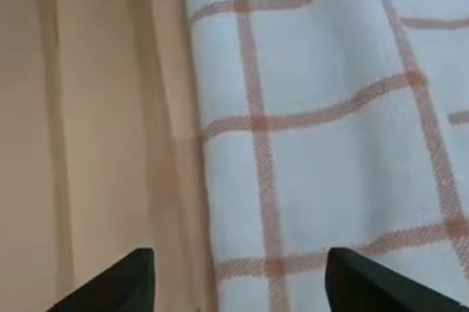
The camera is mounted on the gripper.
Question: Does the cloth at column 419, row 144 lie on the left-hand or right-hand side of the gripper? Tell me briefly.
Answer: Confirmed: right.

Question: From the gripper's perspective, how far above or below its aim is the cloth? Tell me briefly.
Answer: Just 1.1 centimeters up.

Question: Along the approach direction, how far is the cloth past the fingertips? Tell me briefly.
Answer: About 7.8 centimeters.

